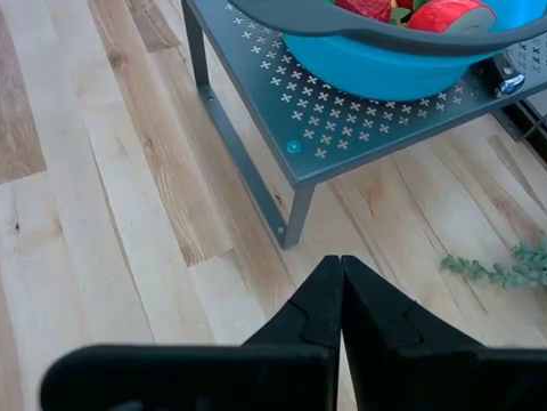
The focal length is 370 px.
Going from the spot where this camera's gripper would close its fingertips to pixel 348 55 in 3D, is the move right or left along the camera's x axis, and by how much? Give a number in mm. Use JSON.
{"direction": "right", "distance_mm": 20}

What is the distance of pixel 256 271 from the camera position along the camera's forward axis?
0.334m

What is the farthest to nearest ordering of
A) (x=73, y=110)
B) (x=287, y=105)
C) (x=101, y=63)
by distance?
1. (x=101, y=63)
2. (x=73, y=110)
3. (x=287, y=105)

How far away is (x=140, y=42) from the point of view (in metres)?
0.451

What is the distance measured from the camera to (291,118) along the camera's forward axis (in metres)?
0.240

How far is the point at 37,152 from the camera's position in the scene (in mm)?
379

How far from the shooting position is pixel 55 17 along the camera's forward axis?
1.514ft

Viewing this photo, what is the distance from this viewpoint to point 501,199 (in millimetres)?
375

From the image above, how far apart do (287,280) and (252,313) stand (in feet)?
0.137

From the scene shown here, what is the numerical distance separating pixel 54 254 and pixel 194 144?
160mm

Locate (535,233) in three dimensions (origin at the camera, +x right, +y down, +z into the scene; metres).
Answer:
(0.271, 0.029, 0.358)

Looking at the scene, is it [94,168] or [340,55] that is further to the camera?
[94,168]

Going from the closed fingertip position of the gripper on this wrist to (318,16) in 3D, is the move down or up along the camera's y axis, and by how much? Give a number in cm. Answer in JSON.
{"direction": "up", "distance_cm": 10.3}

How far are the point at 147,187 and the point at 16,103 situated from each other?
0.568 ft

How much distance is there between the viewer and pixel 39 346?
0.302 meters

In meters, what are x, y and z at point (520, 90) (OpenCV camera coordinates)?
(0.183, -0.085, 0.258)

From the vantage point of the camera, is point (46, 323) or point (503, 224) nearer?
point (46, 323)

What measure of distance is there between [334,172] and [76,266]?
0.789 ft

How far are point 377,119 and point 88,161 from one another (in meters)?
0.284

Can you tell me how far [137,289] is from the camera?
324mm

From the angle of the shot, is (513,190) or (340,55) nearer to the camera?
(340,55)

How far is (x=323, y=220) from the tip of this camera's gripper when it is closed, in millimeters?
251

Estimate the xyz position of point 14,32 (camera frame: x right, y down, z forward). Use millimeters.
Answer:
(-294, -197, 448)

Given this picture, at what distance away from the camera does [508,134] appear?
41.4 centimetres

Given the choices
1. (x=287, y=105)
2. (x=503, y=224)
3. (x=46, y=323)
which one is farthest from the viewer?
(x=503, y=224)

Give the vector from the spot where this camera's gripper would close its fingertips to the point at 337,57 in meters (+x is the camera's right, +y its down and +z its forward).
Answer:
(0.016, -0.102, 0.098)

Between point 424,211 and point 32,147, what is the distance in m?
0.394
